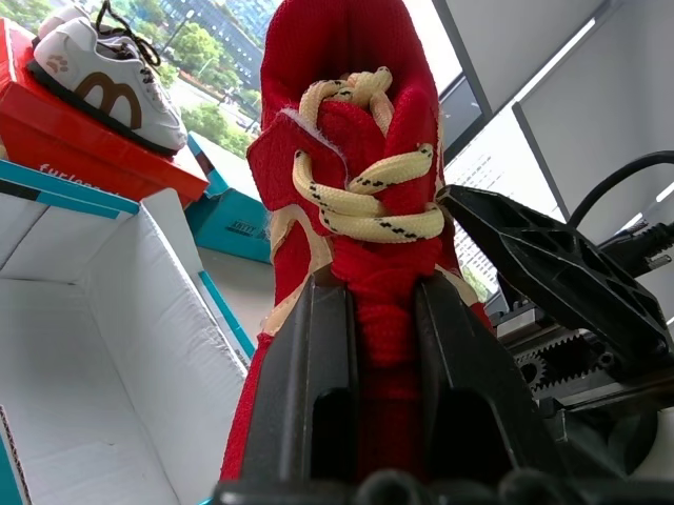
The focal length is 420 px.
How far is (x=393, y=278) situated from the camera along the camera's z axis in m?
0.078

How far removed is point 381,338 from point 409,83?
2.26 inches

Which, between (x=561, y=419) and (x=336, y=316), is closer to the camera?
(x=336, y=316)

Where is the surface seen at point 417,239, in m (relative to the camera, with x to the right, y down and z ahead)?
(0.015, -0.003, 0.081)

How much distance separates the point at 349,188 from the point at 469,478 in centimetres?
5.5

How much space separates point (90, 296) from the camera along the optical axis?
291mm

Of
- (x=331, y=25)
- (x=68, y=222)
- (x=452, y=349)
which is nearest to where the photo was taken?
(x=452, y=349)

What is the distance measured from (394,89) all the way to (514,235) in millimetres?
48

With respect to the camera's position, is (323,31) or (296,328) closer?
(296,328)

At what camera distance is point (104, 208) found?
0.908 ft

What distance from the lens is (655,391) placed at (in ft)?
0.353

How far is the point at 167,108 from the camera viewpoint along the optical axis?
0.406 m

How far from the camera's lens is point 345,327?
0.067m

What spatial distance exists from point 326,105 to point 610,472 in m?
0.124

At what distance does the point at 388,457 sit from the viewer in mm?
70

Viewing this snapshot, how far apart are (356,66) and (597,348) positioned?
0.347 feet

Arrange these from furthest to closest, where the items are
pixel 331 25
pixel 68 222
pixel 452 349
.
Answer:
pixel 68 222, pixel 331 25, pixel 452 349

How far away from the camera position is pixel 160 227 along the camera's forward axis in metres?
0.292

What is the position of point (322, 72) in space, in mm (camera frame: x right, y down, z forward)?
(-4, -45, 101)

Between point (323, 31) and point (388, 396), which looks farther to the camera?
point (323, 31)

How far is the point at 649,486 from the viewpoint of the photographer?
5.1 centimetres

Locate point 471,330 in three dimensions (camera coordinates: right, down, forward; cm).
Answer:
(2.2, 1.2, 6.8)

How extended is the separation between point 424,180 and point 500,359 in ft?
0.125
